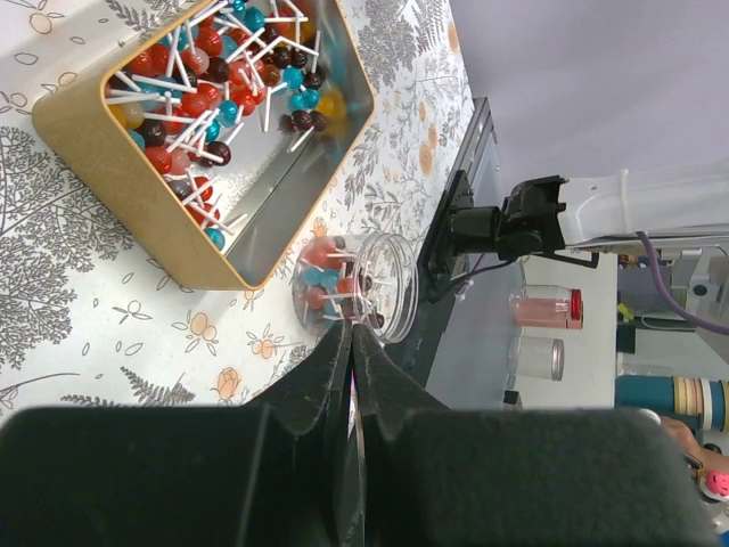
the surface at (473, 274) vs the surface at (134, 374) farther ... surface at (473, 274)
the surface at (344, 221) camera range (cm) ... 39
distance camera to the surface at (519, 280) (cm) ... 102
